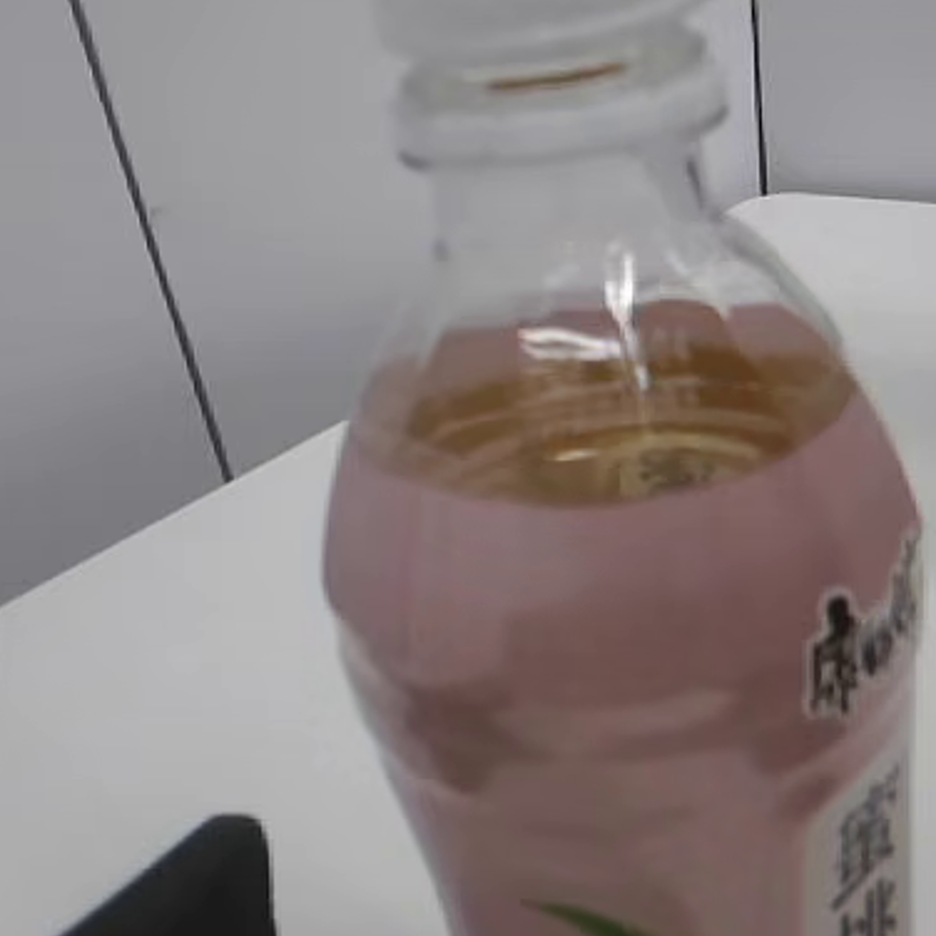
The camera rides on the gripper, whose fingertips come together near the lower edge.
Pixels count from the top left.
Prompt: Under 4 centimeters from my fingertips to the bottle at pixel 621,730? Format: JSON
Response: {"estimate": true}

